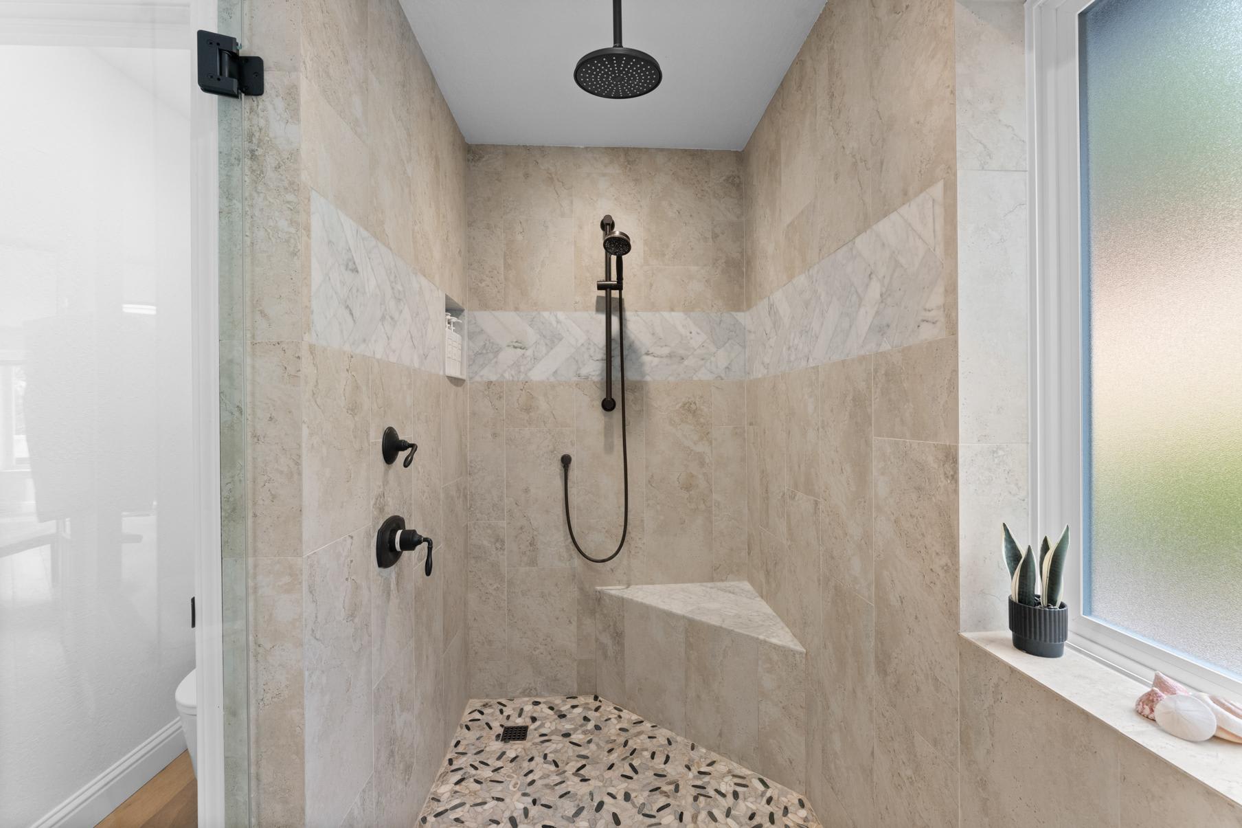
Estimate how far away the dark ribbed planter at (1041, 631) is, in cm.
99.8
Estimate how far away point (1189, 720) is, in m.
0.745
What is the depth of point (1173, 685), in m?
0.799
